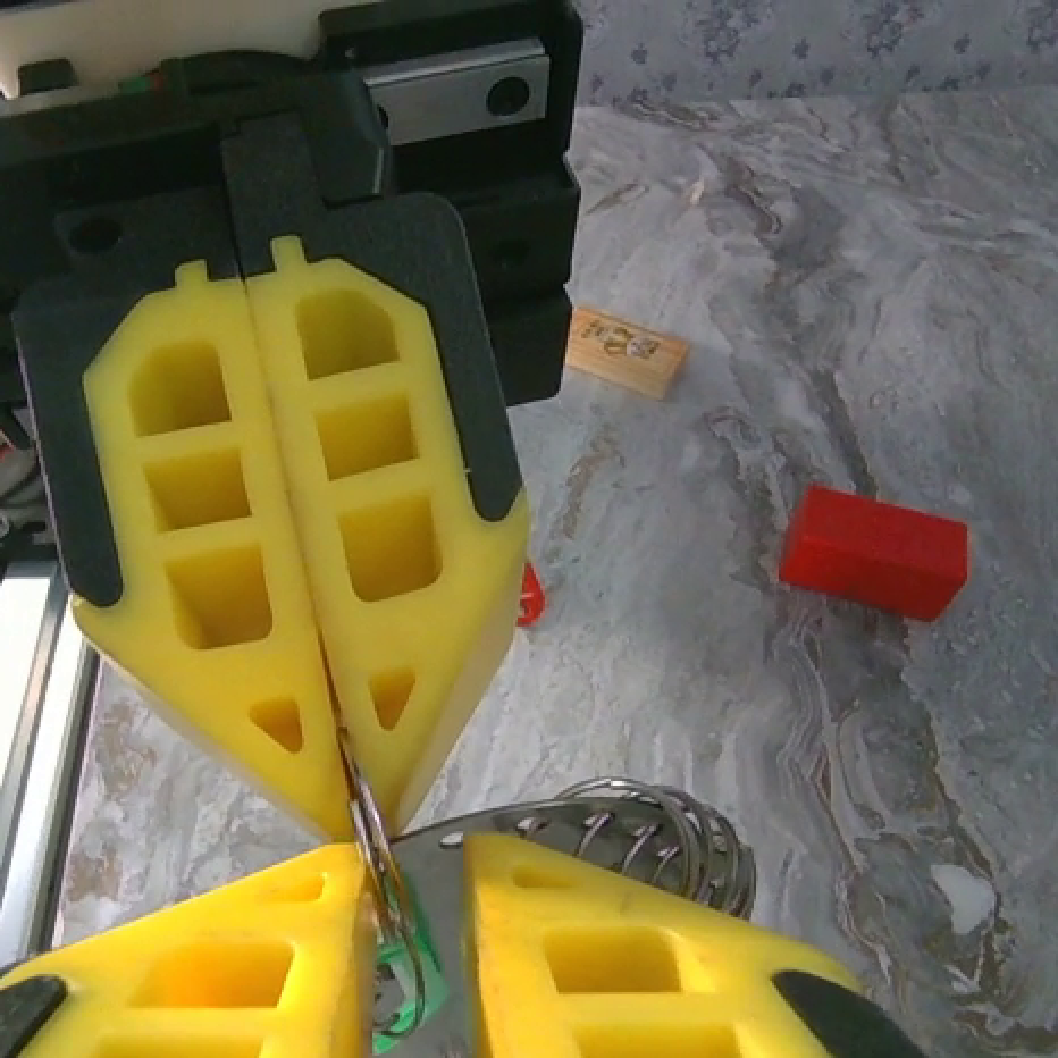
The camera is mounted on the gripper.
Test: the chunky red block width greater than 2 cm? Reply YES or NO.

YES.

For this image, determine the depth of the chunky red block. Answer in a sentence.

That's 32.8 cm.

